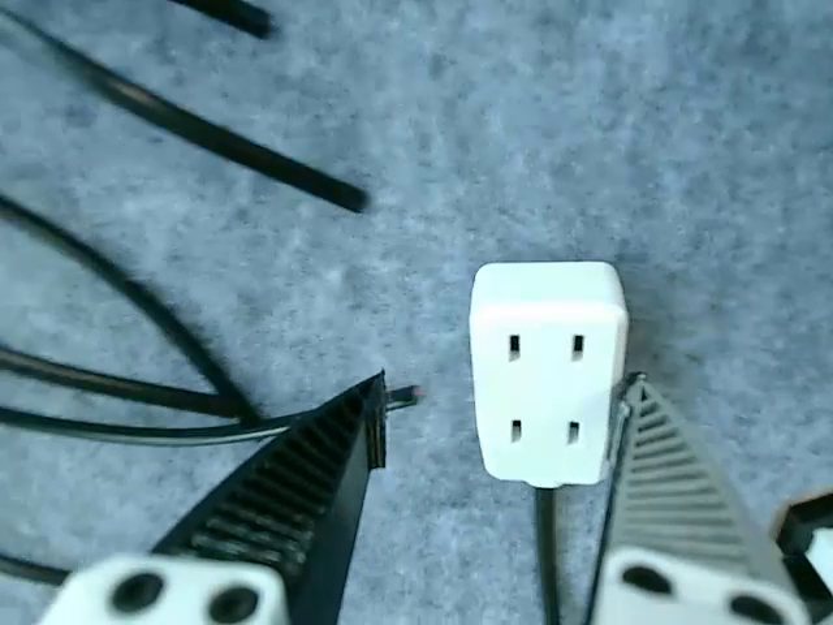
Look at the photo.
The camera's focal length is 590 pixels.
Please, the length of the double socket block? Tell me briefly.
At full length, the double socket block measures close to 52 mm.

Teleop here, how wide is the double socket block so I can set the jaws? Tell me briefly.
The width of the double socket block is 29 mm.

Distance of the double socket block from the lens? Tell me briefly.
From the lens, the double socket block is about 112 mm away.

